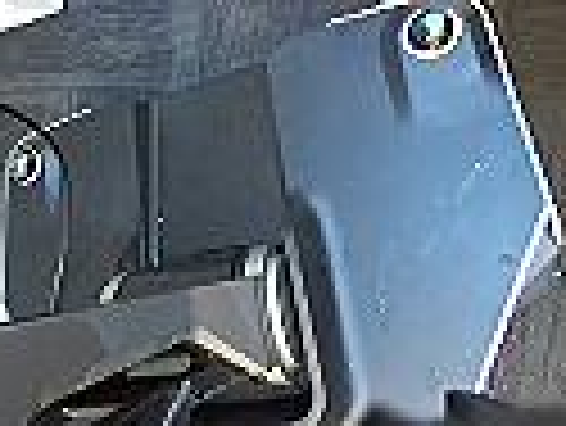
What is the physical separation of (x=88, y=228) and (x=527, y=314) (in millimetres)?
635

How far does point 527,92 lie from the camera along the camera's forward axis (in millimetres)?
619

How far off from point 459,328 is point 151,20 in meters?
0.801

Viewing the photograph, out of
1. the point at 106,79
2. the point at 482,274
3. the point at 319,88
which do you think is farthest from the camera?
the point at 106,79

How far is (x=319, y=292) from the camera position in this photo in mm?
386

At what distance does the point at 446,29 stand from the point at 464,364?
1.044 ft

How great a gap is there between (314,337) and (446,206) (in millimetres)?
174

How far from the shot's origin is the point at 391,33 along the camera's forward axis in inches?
16.84

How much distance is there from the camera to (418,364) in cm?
35.6

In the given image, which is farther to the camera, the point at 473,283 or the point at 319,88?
the point at 319,88

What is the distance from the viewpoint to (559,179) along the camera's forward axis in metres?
0.605

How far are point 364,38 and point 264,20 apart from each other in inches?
15.12

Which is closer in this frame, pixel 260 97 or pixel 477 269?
pixel 477 269

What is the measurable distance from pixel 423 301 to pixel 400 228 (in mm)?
70

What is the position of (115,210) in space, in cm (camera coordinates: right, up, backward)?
(-22.1, 0.3, -50.6)

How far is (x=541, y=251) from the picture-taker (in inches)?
14.28

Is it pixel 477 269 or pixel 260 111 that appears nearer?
pixel 477 269

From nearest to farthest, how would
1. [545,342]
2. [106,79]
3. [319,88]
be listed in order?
1. [319,88]
2. [545,342]
3. [106,79]

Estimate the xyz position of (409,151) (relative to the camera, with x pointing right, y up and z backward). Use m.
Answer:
(0.125, 0.060, -0.403)

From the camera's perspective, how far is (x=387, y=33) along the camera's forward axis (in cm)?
43.0

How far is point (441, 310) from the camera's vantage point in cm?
36.6

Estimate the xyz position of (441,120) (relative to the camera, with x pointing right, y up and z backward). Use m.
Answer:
(0.154, 0.091, -0.400)

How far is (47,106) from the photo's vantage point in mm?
859
